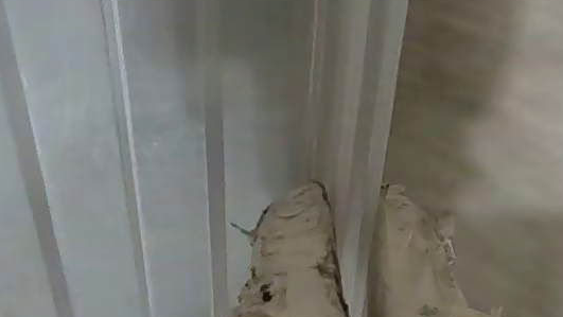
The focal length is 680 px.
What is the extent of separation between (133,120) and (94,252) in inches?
1.57

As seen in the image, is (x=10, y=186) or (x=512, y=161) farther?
(x=10, y=186)

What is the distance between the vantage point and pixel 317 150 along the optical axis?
5.62 inches

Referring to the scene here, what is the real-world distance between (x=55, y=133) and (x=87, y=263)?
0.120 feet

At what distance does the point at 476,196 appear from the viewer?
14.0cm

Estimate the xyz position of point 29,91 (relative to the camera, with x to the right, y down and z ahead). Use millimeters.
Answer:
(-53, -14, 146)

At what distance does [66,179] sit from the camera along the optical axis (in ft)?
0.515

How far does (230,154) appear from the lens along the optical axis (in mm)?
149

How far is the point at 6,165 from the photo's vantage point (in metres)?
0.156

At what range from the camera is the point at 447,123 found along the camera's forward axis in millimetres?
131

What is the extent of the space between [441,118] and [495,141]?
1.2cm

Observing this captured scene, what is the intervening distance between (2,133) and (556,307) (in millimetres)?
133

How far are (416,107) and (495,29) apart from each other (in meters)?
0.019

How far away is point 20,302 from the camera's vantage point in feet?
0.582

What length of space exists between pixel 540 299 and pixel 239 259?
7.2 cm

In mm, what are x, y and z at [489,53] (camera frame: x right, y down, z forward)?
(37, -18, 123)

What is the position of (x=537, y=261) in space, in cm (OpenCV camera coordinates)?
(5.7, 2.3, 15.0)

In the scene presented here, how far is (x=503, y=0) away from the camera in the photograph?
11.8 centimetres

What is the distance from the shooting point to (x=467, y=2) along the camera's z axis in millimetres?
119
